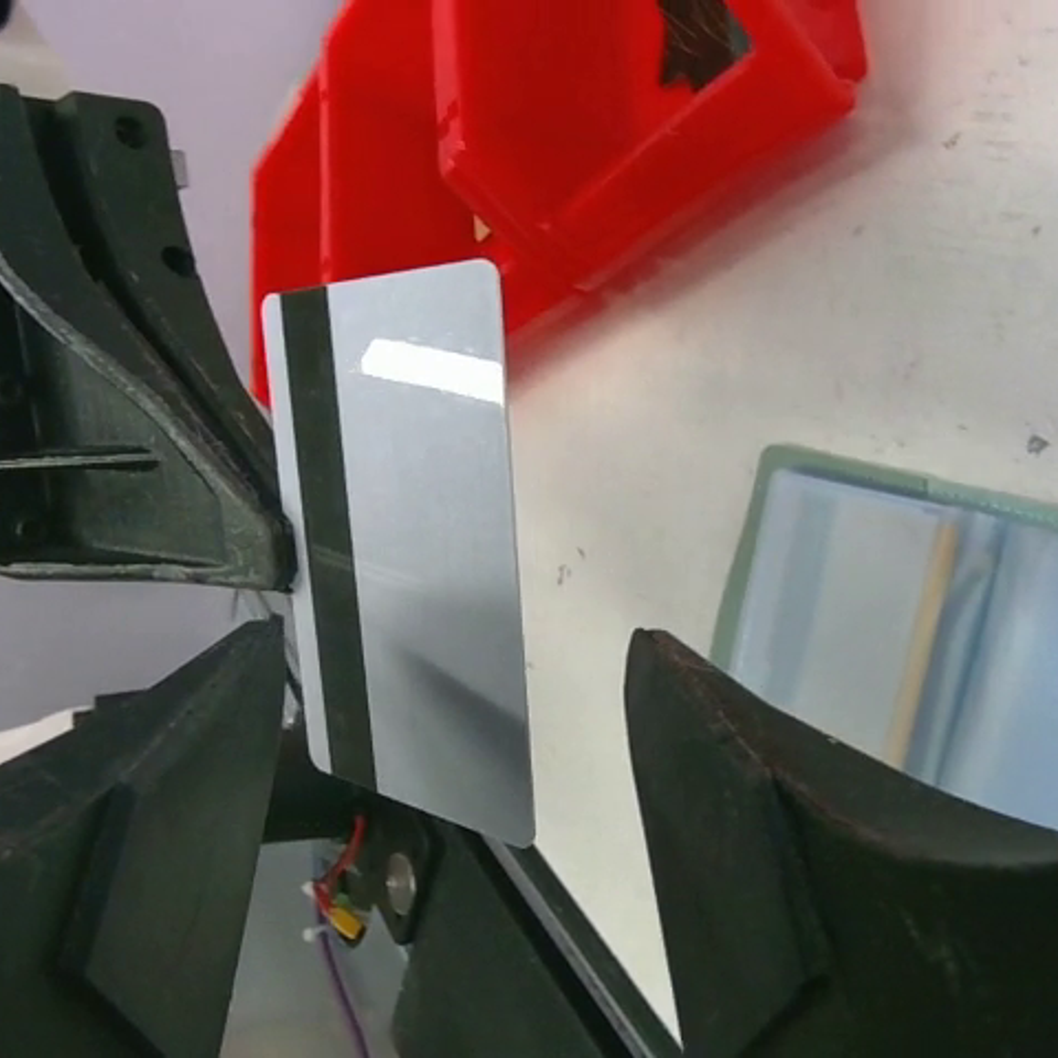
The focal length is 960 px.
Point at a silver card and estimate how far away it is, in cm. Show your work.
Location: (417, 554)
Edges: (379, 276), (417, 808)
Apparent size = √((417 - 379)² + (808 - 276)²) = 533 px
True size ≈ 8.5 cm
Depth = focal length · true size / apparent size = 960 · 8.5 / 533 = 15.3 cm
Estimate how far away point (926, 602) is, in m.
0.248
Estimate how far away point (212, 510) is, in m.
0.174
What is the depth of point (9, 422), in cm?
20.3
